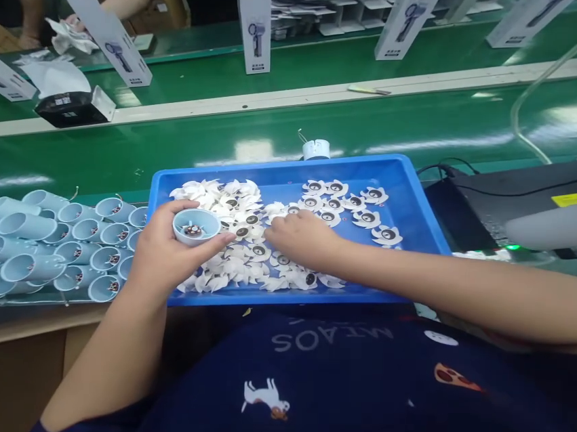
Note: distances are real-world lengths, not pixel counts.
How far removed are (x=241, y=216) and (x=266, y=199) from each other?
0.286ft

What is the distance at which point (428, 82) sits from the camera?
62.4 centimetres

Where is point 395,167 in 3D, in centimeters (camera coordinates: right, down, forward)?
(17.8, -11.0, 40.7)

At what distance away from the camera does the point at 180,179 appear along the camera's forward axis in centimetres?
38.2

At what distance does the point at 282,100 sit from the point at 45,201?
2.101 ft

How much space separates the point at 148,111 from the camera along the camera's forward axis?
0.565 metres

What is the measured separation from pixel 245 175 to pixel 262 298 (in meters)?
0.282

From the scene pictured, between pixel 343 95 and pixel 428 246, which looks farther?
pixel 343 95

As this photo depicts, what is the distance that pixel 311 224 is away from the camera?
287mm

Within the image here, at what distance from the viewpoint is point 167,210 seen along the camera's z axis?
203 millimetres

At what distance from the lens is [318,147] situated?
453 mm

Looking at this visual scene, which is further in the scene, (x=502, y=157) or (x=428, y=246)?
(x=502, y=157)

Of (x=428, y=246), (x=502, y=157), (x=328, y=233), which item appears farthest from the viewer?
(x=502, y=157)

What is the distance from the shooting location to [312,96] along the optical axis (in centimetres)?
58.5

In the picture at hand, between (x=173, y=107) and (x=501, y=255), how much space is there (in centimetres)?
89.3

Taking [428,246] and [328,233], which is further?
[428,246]

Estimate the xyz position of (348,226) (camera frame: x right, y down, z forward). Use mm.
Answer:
(106, 24, 422)

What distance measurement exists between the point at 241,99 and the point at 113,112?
1.241 feet

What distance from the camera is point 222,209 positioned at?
0.381 metres

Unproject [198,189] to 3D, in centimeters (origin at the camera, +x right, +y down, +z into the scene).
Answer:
(-16.5, -6.5, 36.6)

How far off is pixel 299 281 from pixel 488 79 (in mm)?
824

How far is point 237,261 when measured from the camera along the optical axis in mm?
343

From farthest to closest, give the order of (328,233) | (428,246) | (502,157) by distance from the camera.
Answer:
(502,157), (428,246), (328,233)
